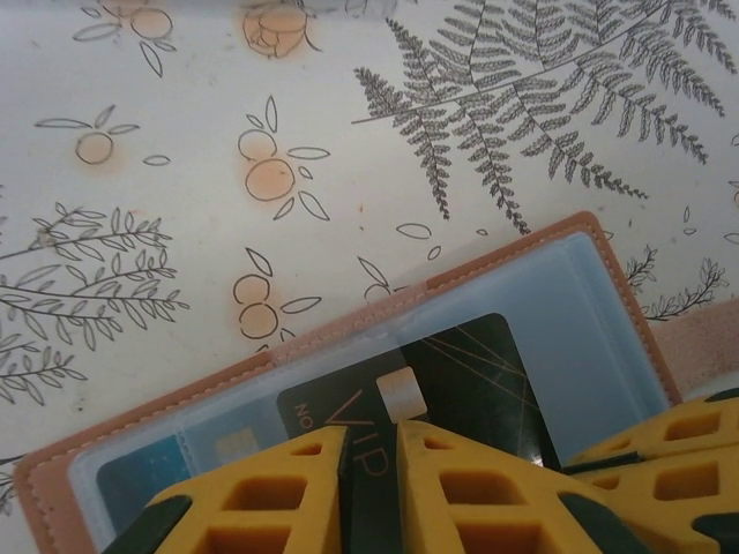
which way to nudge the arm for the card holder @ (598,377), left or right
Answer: right
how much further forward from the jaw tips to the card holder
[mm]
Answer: 35 mm
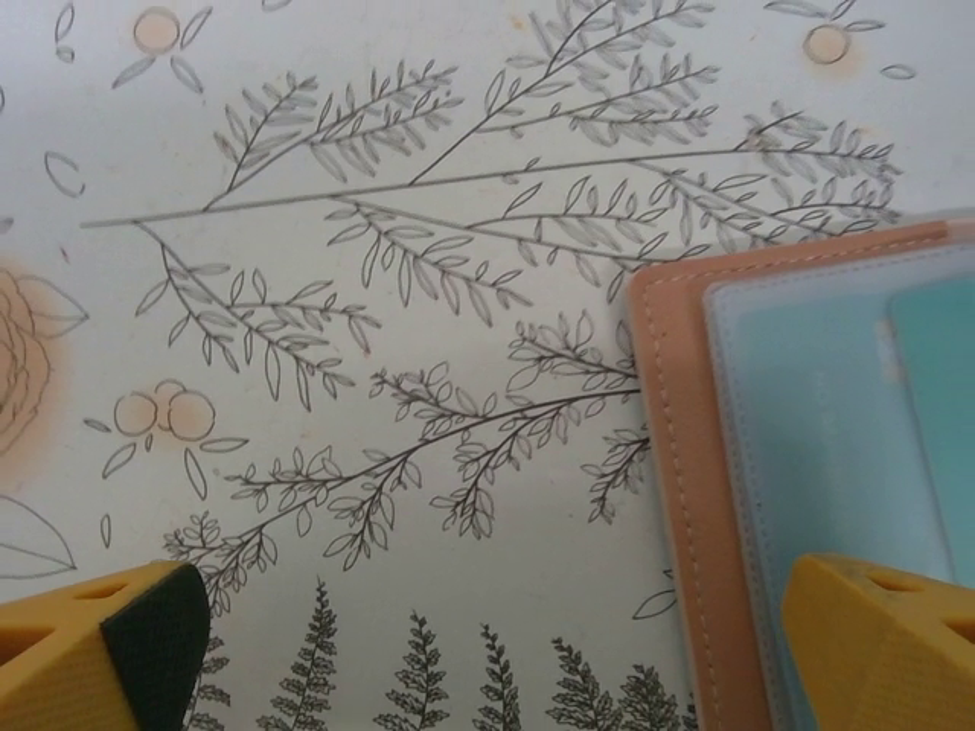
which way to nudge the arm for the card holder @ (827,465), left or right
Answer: right
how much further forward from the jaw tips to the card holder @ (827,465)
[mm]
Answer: 14 mm
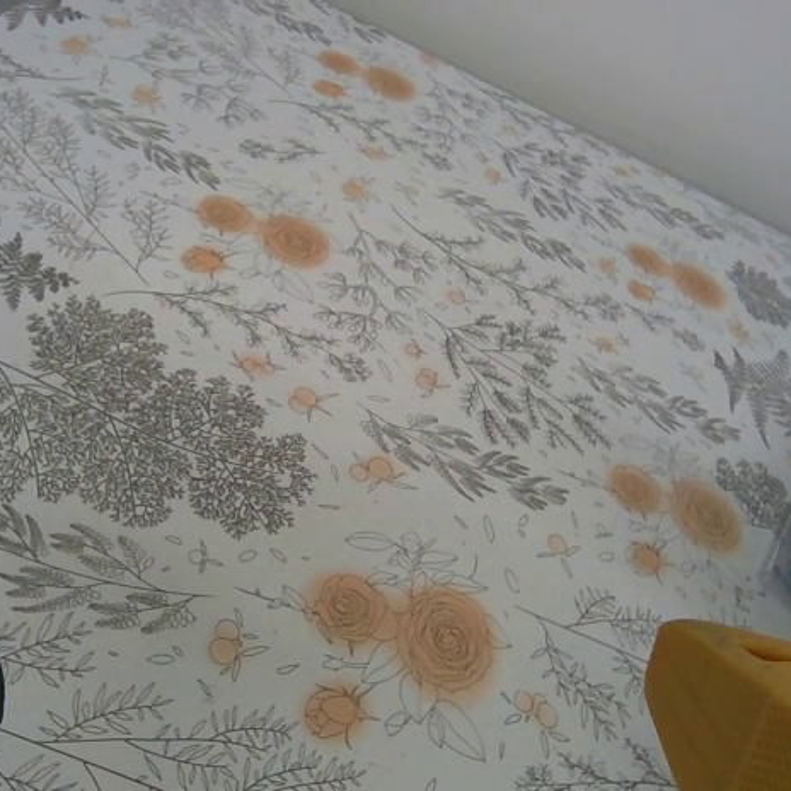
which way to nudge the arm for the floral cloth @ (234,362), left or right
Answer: left
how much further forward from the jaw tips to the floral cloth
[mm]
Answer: 224 mm
